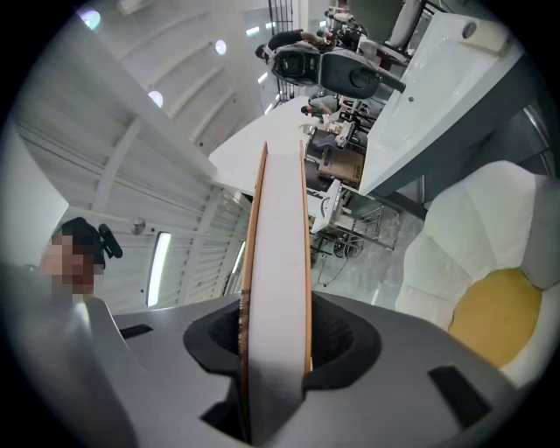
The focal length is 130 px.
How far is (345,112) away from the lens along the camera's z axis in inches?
60.60

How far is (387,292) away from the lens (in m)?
0.97

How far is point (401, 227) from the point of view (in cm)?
105.9

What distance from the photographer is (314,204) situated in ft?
6.12

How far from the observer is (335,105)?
2089mm

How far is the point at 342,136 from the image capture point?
4.935 feet

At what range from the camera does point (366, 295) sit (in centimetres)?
125.1

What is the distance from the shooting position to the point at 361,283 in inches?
55.91

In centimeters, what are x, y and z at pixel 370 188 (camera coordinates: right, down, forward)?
(35.7, -14.2, 46.1)

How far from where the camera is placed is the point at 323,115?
2535 millimetres

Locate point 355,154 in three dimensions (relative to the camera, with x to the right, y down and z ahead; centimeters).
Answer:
(118.6, -111.0, 180.3)

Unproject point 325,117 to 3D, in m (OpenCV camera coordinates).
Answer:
(1.048, -2.549, 2.577)
